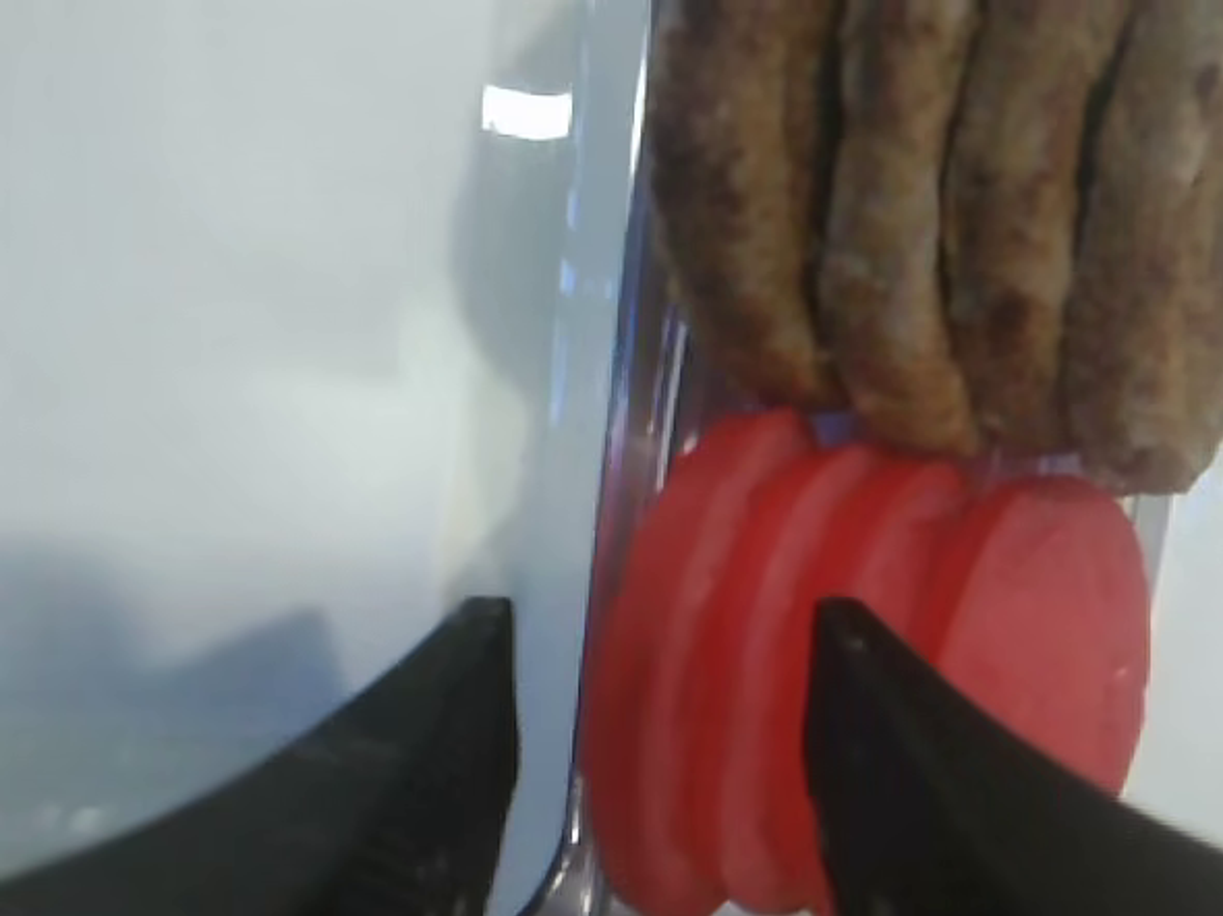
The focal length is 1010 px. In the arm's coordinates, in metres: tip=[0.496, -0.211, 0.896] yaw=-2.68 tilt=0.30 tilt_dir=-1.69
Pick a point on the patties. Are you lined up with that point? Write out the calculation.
Patties: pixel (975, 208)
Going straight down, the gripper lands at: (650, 645)
Gap right in the image ≈ 0.043 m
Gap up in the image ≈ 0.057 m
Image right, in the arm's axes = (cos(yaw), sin(yaw)) = (cos(-2.68), sin(-2.68)) = (-0.895, -0.445)
Image up, in the arm's axes = (-sin(yaw), cos(yaw)) = (0.445, -0.895)
Move = gap right × image right + gap up × image up = 0.043 × (-0.895, -0.445) + 0.057 × (0.445, -0.895) = (-0.013, -0.070) m
Target = tip + move = (0.496, -0.211) + (-0.013, -0.070) = (0.483, -0.281) m
Length of the move = √((-0.013)² + (-0.070)²) = 0.071 m
Lined up (within 0.02 m)? 0.071 ≥ 0.02, so no
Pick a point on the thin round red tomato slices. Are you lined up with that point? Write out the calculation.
Thin round red tomato slices: pixel (1054, 622)
Going straight down, the gripper lands at: (650, 645)
Gap right in the image ≈ 0.083 m
Gap up in the image ≈ -0.013 m (as if seen from straight overhead; perspective puts the point's pixel above the landing spot)
Image right, in the arm's axes = (cos(yaw), sin(yaw)) = (cos(-2.68), sin(-2.68)) = (-0.895, -0.445)
Image up, in the arm's axes = (-sin(yaw), cos(yaw)) = (0.445, -0.895)
Move = gap right × image right + gap up × image up = 0.083 × (-0.895, -0.445) + (-0.013) × (0.445, -0.895) = (-0.080, -0.025) m
Target = tip + move = (0.496, -0.211) + (-0.080, -0.025) = (0.416, -0.236) m
Length of the move = √((-0.080)² + (-0.025)²) = 0.084 m
Lined up (within 0.02 m)? 0.084 ≥ 0.02, so no
